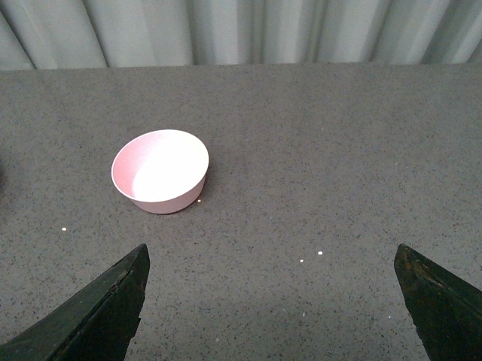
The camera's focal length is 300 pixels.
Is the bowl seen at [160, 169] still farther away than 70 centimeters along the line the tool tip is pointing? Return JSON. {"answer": false}
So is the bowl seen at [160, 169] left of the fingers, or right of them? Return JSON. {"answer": "left"}
